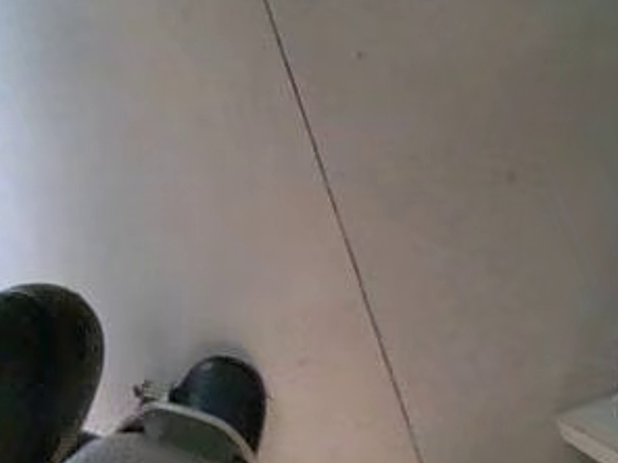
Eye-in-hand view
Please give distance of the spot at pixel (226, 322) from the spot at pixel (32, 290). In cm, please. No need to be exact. 53 cm
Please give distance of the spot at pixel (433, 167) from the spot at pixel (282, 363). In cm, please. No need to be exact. 18 cm
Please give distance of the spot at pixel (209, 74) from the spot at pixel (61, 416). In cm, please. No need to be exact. 54 cm
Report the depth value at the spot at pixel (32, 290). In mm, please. 98 mm
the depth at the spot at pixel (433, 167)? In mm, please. 625 mm
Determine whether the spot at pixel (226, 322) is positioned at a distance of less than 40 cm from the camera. No
